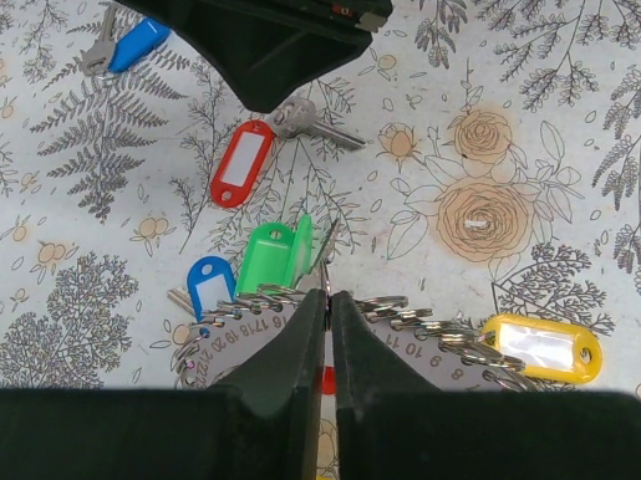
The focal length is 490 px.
> If the blue tag at 209,279 should be pushed toward the yellow tag at 558,351, do the fingers go on its right or left side in the camera image?
A) left
B) right
A
> To line the blue tag at 209,279 up vertically with the yellow tag at 558,351 in the picture, must the blue tag at 209,279 slide to the right?
A) yes
B) no
A
> Cropping in from just one edge, from which edge, bottom or top, would the blue-tagged key at 149,32 survive longer than the yellow tag at 558,351?
A) top
B) bottom
B
> In a depth map from this camera where larger values mean farther, would the yellow tag at 558,351 have a smaller value than the blue-tagged key at 149,32?
A) no
B) yes
B
> Which side of the image has the bare key at 96,59 in it, left or right?
A) right
B) left
B
> Were the photo printed and hung upside down on a wall, which of the blue-tagged key at 149,32 or the blue tag at 209,279 would be seen nearer the floor?
A) the blue-tagged key
B) the blue tag
A
